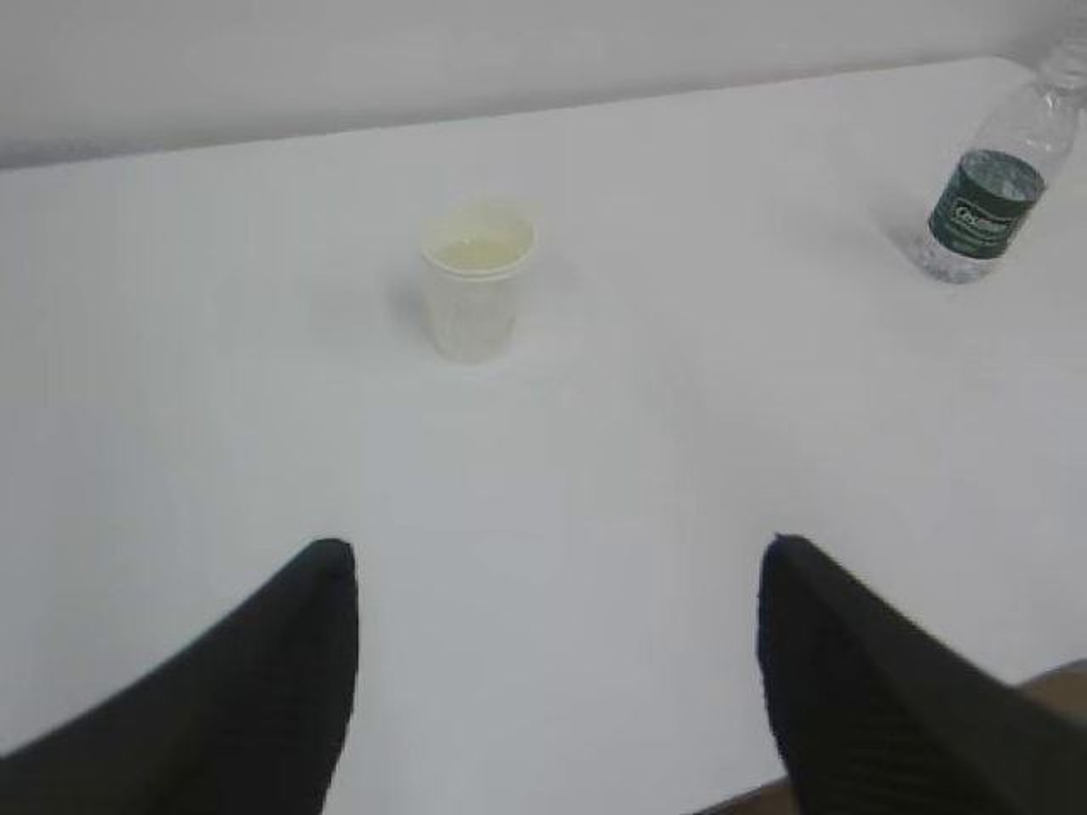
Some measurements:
Can I get the width of the cup? Reply in plain English.
The cup is approximately 2.1 inches in width.
how far apart the cup seen at (478, 247) and the bottle seen at (1002, 177)
Reply in plain English.
The distance from the cup seen at (478, 247) to the bottle seen at (1002, 177) is 14.1 inches.
length the cup please
Reply in plain English.
The maximum extent of the cup is roughly 4.0 inches.
